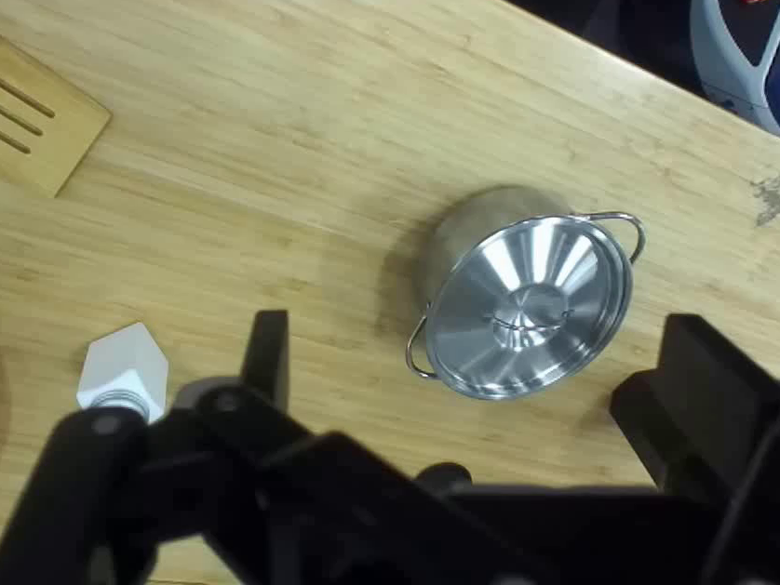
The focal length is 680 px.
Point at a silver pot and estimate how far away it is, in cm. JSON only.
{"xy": [523, 279], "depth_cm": 37.1}
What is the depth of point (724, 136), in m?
0.425
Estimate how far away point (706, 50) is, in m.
1.086
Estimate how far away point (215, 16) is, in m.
0.335
